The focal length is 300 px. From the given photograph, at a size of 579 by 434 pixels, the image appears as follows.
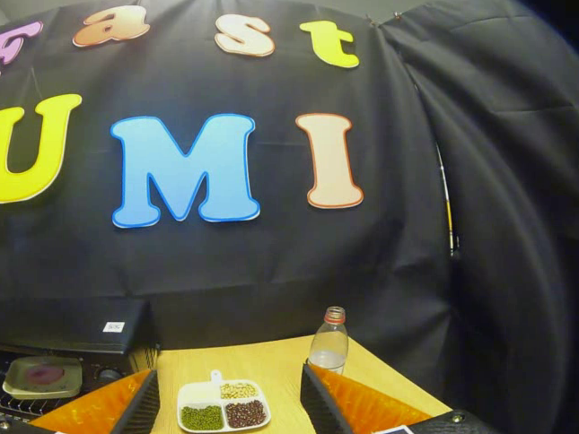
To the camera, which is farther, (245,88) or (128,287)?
(245,88)

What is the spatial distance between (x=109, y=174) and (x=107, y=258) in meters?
0.214

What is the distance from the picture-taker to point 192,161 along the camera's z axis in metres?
0.598

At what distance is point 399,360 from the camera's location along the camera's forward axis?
782 mm

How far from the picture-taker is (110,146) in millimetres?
535

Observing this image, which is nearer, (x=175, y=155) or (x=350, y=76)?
(x=175, y=155)

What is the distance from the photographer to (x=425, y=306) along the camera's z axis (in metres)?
0.813

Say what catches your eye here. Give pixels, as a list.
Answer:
- water bottle [331,342]
- tray [40,378]

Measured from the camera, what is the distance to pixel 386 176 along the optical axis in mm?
797

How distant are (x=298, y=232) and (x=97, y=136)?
538mm

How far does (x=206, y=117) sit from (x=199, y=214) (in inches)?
10.44

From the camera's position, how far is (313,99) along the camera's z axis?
73.1cm

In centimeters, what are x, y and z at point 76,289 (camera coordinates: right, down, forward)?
(-46.6, 17.3, 48.8)

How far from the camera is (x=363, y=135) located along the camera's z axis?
77.9cm

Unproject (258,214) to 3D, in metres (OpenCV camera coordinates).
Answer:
(-0.068, -0.006, 0.648)

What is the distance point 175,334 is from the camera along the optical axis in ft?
1.862

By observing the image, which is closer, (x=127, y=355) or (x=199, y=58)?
(x=127, y=355)

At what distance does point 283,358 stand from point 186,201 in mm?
455
